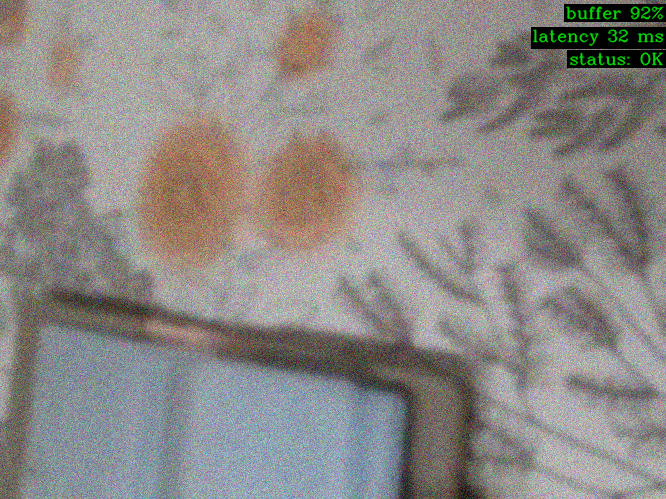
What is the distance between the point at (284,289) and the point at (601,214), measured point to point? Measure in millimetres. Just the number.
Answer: 83
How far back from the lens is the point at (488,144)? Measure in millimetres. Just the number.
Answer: 193
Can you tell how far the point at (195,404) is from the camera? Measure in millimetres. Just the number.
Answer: 228
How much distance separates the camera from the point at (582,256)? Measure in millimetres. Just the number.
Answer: 178
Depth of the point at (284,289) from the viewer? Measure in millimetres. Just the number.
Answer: 226
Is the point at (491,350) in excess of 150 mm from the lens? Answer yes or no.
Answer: Yes.
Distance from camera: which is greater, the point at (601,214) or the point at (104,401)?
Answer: point at (104,401)
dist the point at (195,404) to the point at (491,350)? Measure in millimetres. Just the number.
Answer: 79
